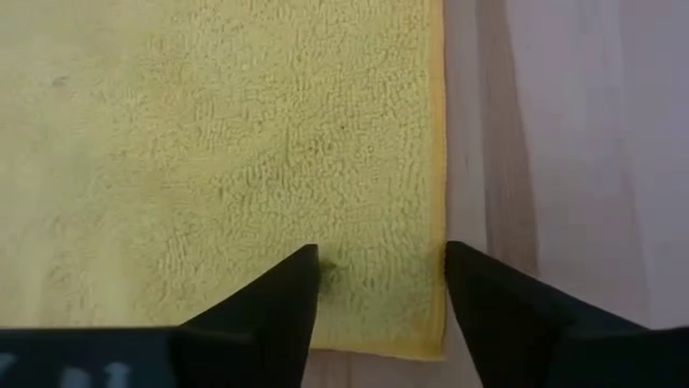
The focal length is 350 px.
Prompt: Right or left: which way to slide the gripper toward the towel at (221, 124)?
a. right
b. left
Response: b

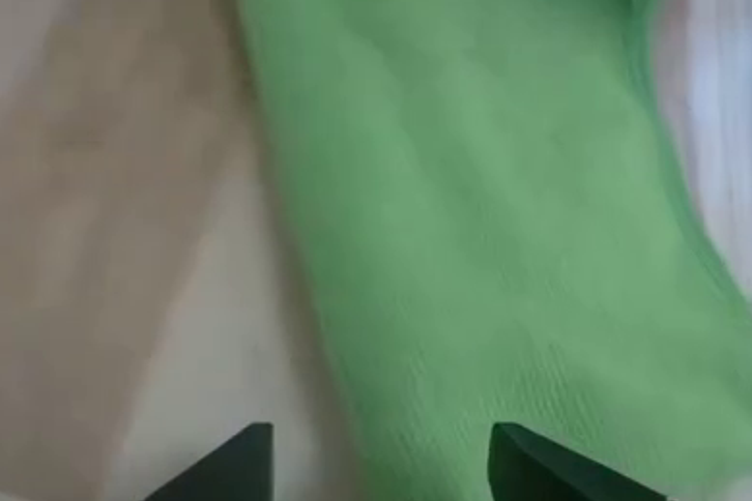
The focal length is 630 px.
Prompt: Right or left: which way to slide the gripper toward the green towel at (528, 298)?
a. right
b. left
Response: a

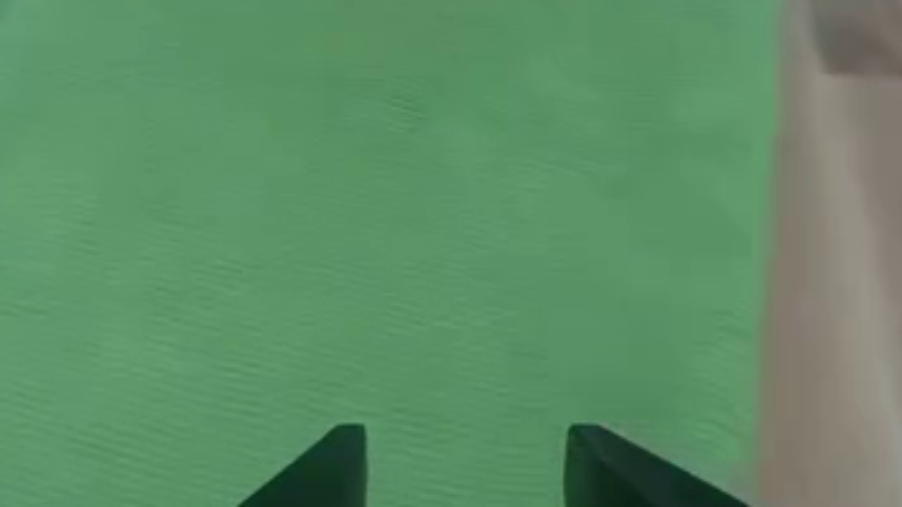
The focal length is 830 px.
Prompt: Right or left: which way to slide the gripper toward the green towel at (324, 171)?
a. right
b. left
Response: b

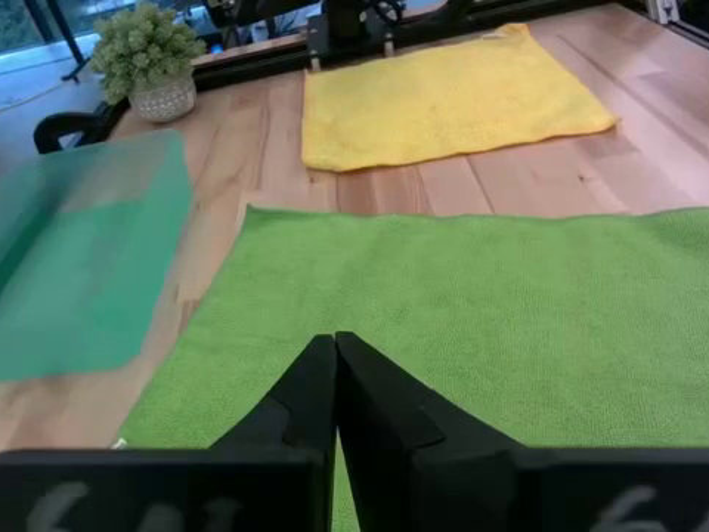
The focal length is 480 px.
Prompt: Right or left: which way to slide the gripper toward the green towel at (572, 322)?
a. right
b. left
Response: a

